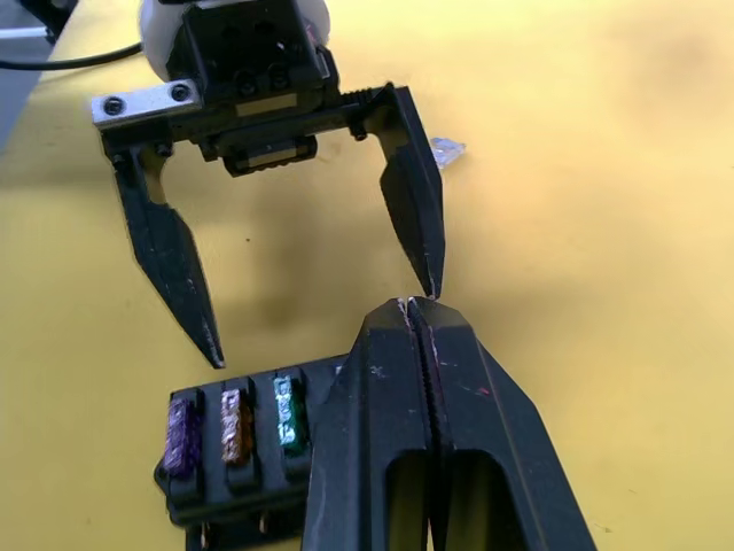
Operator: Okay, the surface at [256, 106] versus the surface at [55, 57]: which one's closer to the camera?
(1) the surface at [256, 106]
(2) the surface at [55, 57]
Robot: 1
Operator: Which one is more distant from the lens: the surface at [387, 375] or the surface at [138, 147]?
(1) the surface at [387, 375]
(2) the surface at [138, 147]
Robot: 2
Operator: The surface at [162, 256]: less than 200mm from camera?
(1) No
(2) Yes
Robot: 2
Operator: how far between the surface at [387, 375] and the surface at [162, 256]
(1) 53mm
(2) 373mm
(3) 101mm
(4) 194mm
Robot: 3
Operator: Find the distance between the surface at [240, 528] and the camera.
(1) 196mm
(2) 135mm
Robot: 2
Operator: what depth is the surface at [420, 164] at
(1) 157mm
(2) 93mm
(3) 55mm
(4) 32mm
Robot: 1
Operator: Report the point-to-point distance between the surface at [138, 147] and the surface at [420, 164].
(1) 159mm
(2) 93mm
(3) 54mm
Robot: 2
